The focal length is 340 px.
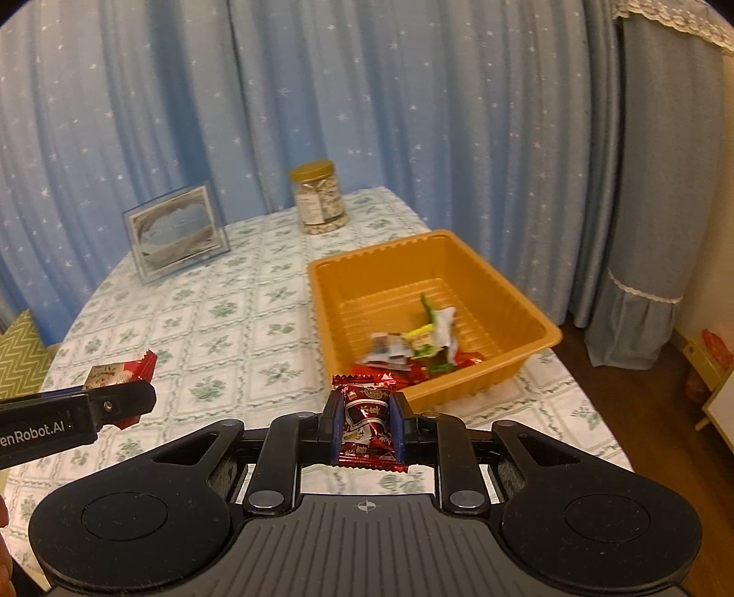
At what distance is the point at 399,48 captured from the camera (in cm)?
75.6

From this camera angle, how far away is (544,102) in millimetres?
907

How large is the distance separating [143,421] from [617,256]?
1.445m

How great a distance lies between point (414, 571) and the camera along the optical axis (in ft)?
0.131

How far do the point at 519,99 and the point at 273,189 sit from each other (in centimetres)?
83.2

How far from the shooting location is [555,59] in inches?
30.94

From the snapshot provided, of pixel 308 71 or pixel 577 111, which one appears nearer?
pixel 308 71

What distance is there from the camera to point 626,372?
3.821 feet

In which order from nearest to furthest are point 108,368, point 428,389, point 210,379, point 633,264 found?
1. point 108,368
2. point 428,389
3. point 210,379
4. point 633,264

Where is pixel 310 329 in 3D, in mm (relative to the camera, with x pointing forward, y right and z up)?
(462, -75, -14)

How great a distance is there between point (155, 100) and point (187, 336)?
70.6 centimetres

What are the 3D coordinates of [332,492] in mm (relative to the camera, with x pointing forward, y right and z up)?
(273, -29, -151)

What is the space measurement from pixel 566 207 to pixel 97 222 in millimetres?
1629

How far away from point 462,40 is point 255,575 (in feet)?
3.520

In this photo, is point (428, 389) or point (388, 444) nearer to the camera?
point (388, 444)

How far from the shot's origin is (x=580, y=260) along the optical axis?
124.2 centimetres

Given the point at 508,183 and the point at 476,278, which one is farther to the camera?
the point at 508,183

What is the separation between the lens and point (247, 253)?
0.693m

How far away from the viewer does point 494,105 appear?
85.0 centimetres

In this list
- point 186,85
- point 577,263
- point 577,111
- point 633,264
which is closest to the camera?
point 186,85

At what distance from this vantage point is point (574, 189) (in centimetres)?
103.6

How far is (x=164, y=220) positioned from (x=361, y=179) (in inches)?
21.12

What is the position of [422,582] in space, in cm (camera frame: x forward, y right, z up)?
(3.8, 0.8, -3.7)
